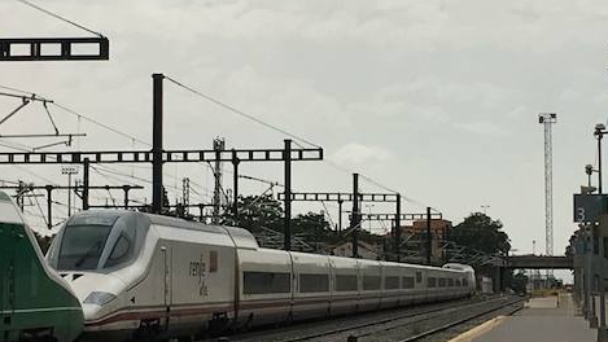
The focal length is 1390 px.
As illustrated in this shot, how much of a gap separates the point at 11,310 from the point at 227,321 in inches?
616

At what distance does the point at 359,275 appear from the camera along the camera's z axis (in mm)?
61952

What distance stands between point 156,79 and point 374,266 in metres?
22.6

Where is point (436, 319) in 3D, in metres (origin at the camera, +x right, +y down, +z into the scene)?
(5.56, 6.24, 58.51)

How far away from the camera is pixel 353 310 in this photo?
199ft

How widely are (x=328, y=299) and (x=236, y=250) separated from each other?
1623cm

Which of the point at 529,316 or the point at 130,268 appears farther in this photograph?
the point at 529,316

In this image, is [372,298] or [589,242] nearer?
[589,242]

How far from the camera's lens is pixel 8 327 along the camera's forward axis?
23.0 m

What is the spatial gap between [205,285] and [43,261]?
36.2 feet

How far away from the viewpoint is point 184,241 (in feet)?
109

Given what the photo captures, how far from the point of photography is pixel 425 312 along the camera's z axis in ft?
233

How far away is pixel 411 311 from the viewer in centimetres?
7379

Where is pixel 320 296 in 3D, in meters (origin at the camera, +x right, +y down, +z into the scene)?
(0.64, 4.73, 52.79)

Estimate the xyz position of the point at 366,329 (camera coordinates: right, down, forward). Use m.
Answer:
(2.12, 5.40, 47.39)

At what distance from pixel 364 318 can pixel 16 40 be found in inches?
1366

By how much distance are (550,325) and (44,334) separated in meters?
24.8

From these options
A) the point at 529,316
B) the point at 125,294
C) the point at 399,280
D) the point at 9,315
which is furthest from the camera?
the point at 399,280

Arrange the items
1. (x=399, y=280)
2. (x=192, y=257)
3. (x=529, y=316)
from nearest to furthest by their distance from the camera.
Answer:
(x=192, y=257)
(x=529, y=316)
(x=399, y=280)

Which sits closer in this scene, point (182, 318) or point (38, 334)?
point (38, 334)

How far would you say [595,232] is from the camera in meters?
54.2

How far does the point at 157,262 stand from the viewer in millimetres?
30618

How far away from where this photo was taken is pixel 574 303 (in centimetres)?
7898
